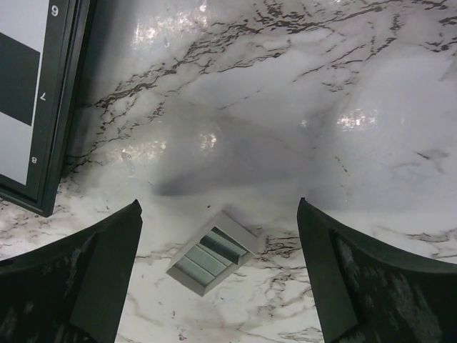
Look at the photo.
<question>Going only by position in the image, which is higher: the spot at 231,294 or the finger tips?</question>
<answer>the finger tips</answer>
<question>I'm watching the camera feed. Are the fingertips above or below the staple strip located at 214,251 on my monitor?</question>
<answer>above</answer>
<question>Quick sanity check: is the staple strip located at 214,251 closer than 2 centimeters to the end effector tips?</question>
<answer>no</answer>
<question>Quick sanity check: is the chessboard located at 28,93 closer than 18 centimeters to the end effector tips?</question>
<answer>yes</answer>
